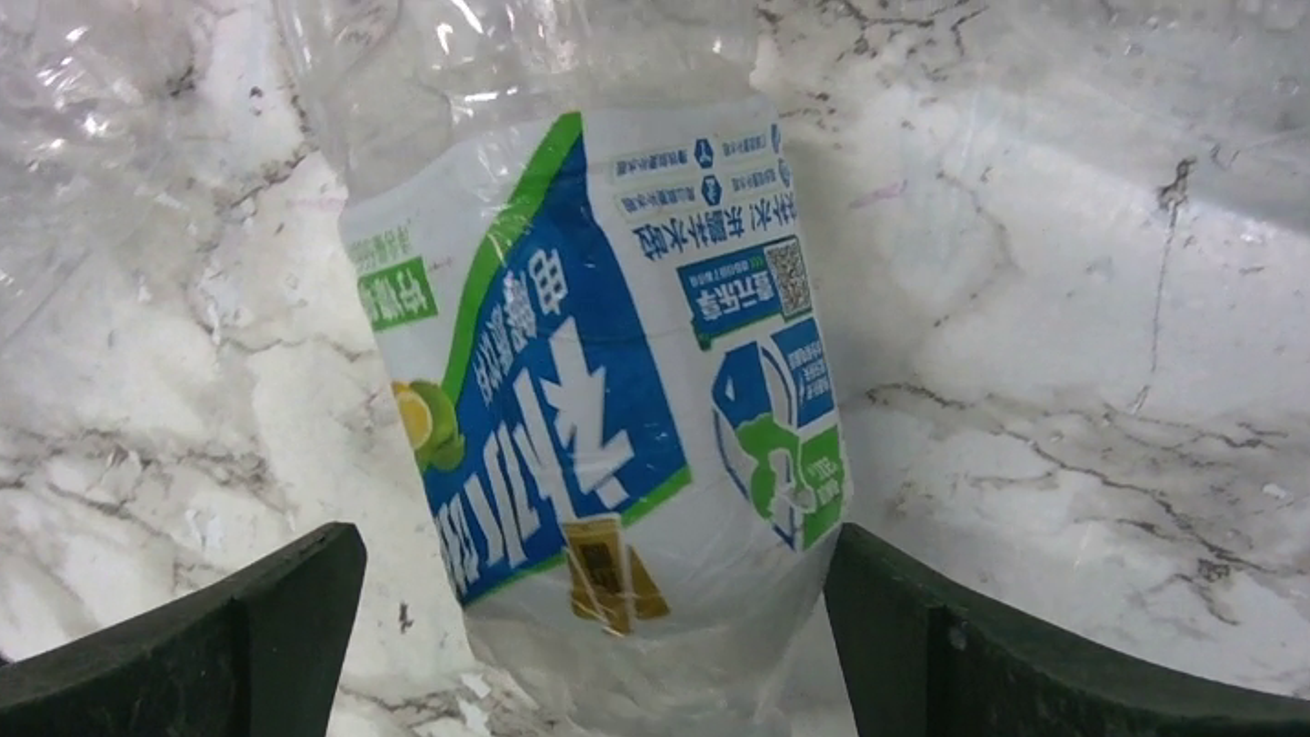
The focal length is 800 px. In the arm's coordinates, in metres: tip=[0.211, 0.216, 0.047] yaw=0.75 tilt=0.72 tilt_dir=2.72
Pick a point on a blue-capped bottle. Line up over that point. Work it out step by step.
Blue-capped bottle: pixel (550, 132)
Spot straight below the gripper: (587, 539)
Offset right in the image ≈ 0.007 m (measured in the arm's xy plane; from this camera angle, the point appears left of the landing spot)
Offset up in the image ≈ 0.067 m
Image right, in the arm's axes = (cos(yaw), sin(yaw)) = (cos(0.75), sin(0.75)) = (0.732, 0.682)
Image up, in the arm's axes = (-sin(yaw), cos(yaw)) = (-0.682, 0.732)
Move = offset right * image right + offset up * image up = 0.007 * (0.732, 0.682) + 0.067 * (-0.682, 0.732) = (-0.041, 0.054) m
Goal = tip + move = (0.211, 0.216) + (-0.041, 0.054) = (0.170, 0.270) m
Length of the move = sqrt((-0.041)^2 + 0.054^2) = 0.068 m
Lined up to begin with (within 0.02 m)? 0.068 >= 0.02, so no
